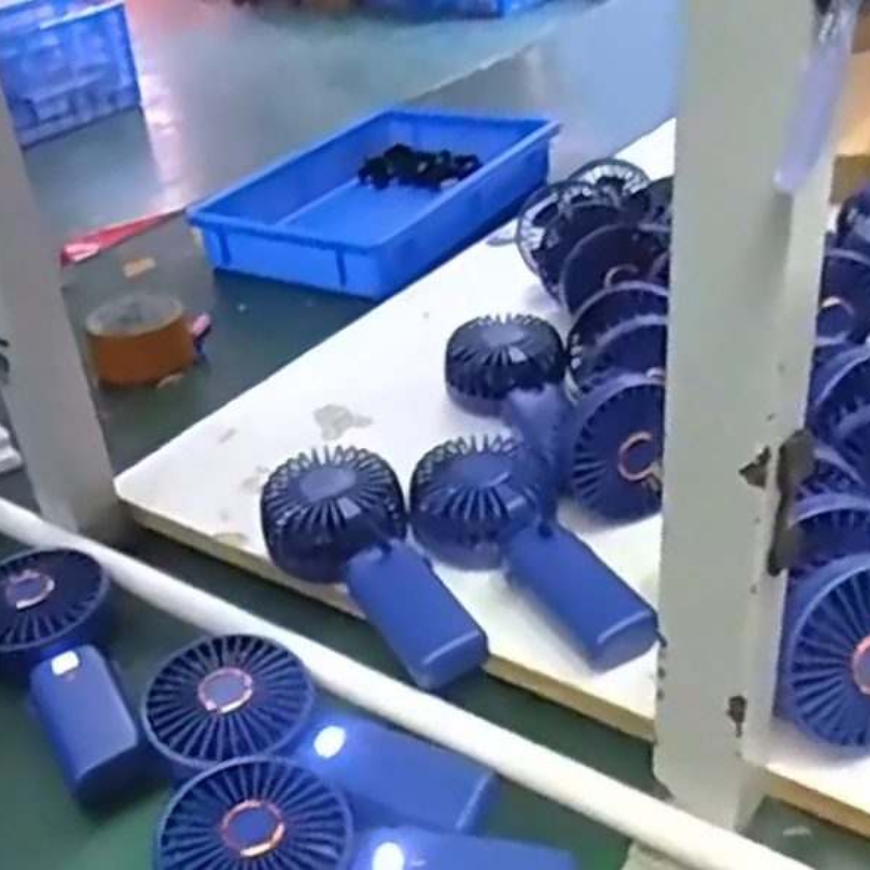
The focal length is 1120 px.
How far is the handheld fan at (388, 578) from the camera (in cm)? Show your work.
Opposite edges: (298, 452), (432, 691)
Actual size ≈ 15.5 cm
Apparent size = √((432 − 298)² + (691 − 452)²) = 274 px
Distance = focal length × actual size ÷ apparent size = 1120 × 15.5 ÷ 274 = 63.4 cm
